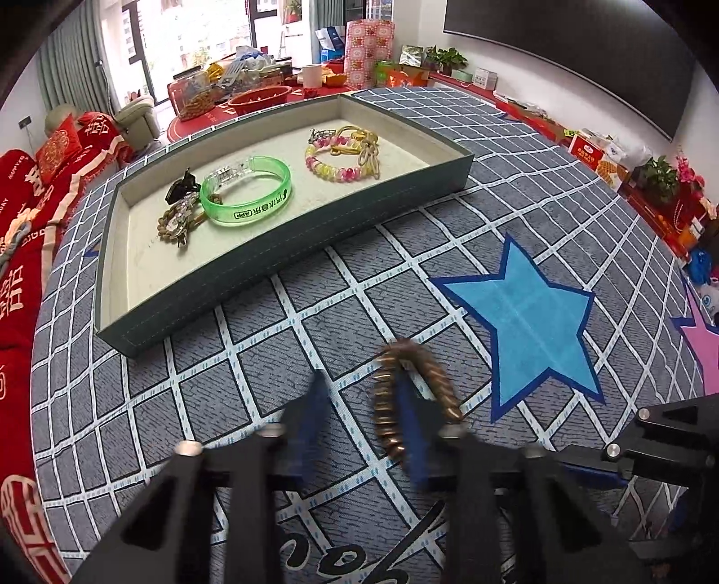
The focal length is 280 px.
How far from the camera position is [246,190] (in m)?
0.20

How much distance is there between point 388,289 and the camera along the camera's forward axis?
0.516 feet

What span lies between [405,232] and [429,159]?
10.6cm

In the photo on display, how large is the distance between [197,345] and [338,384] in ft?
0.27

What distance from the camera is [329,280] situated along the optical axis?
160 mm

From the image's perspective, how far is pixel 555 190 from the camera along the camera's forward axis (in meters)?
0.23

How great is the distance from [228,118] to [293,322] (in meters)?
0.87

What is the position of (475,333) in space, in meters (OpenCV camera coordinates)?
(0.062, 0.014, 0.143)

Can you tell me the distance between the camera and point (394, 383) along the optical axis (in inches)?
4.92

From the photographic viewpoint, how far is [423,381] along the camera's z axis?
128 mm

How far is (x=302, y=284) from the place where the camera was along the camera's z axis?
6.21 inches

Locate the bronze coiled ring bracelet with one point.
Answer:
(414, 386)

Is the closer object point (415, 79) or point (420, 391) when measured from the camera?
point (420, 391)

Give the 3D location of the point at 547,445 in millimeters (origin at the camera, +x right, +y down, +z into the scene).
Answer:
(96, 72, 108)

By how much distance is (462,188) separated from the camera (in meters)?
0.21

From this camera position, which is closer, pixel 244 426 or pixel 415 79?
pixel 244 426

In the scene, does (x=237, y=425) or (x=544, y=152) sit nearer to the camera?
(x=237, y=425)

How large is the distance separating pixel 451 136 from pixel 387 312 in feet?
0.87
